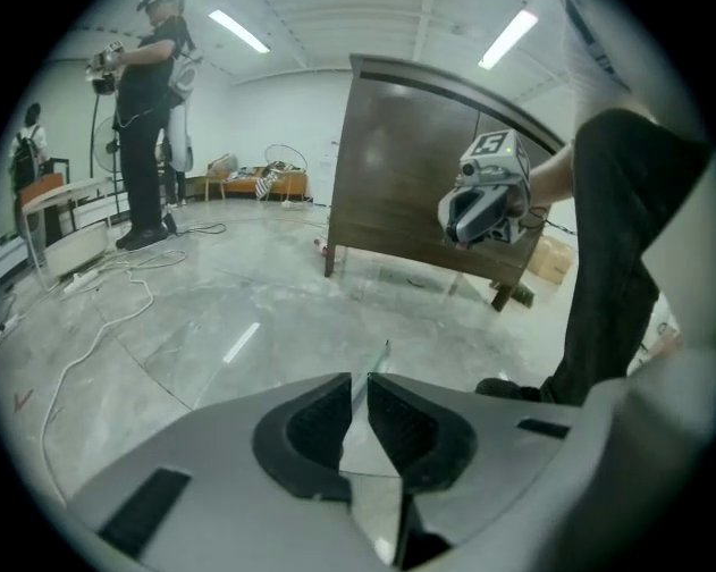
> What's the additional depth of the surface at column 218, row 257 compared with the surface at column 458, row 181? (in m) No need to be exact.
0.42 m
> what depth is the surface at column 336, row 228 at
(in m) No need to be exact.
0.55 m
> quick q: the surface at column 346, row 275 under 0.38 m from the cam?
no
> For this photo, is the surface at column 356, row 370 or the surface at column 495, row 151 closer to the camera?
the surface at column 495, row 151
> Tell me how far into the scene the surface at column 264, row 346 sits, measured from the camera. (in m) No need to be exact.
0.33 m
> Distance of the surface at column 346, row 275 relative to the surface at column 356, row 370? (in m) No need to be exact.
0.42 m
